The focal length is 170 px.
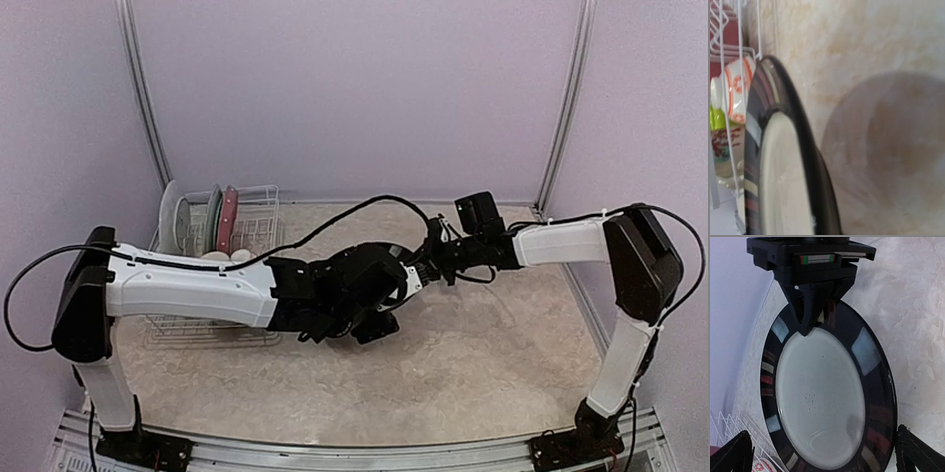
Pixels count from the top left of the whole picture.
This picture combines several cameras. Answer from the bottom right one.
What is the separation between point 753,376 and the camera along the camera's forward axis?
1.516 ft

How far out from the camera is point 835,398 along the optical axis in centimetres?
16.5

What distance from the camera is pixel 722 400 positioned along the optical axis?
1.766 feet

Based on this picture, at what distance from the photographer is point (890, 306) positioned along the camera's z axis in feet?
0.79

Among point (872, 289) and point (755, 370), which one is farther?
point (755, 370)

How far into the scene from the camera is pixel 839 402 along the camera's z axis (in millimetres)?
160

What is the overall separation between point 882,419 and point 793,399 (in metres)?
0.14

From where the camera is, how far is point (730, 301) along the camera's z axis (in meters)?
0.46

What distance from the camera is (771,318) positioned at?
45.3 cm

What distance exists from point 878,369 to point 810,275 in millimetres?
75

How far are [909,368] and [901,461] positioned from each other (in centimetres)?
15.0

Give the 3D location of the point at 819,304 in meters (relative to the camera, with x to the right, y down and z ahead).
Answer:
(-0.006, -0.042, 0.142)

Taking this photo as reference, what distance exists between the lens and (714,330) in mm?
452

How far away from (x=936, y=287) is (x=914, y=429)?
192mm

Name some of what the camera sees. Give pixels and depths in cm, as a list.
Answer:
- round black plate [820, 403]: 18.2 cm

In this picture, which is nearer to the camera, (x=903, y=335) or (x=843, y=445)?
(x=843, y=445)

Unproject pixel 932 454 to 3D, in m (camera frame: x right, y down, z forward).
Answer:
(0.049, 0.046, 0.060)

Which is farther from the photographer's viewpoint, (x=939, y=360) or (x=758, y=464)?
(x=758, y=464)
